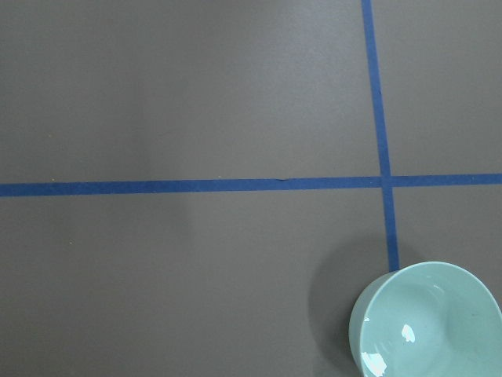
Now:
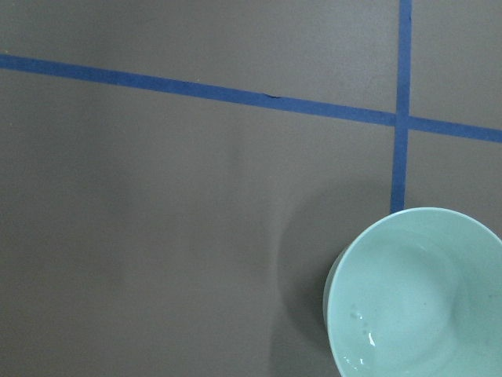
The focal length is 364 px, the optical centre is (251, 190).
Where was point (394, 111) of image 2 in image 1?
[379, 174]
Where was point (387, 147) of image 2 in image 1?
[378, 205]
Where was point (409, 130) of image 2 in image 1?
[393, 188]
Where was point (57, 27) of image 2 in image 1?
[93, 151]
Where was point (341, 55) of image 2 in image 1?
[330, 134]
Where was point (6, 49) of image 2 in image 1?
[53, 178]
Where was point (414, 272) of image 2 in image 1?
[414, 303]
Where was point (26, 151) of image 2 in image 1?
[88, 263]
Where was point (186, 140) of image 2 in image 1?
[218, 230]
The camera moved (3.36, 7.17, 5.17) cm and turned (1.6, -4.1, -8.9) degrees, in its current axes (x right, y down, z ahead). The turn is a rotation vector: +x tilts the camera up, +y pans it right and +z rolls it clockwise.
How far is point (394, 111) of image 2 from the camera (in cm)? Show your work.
Match in image 1: (379, 174)
Lens distortion: small
With the camera's turn undone = (379, 174) rotated by (-1.6, 4.1, 8.9) degrees = (409, 206)
Parallax in y = 206 - 111 = 95 px
Pixels from centre = 206 - 190 = 16 px
Depth = (focal length * move down - pixels from centre * move ahead) / parallax = (364 * 7.17 - 16 * 5.17) / 95 = (2609.88 - 82.72) / 95 = 2527.16 / 95 = 26.6 cm
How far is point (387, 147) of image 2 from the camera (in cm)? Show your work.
Match in image 1: (378, 205)
Lens distortion: small
With the camera's turn undone = (378, 205) rotated by (-1.6, 4.1, 8.9) degrees = (403, 238)
Parallax in y = 238 - 147 = 91 px
Pixels from centre = 238 - 190 = 48 px
Depth = (focal length * move down - pixels from centre * move ahead) / parallax = (364 * 7.17 - 48 * 5.17) / 91 = (2609.88 - 248.16) / 91 = 2361.72 / 91 = 26.0 cm
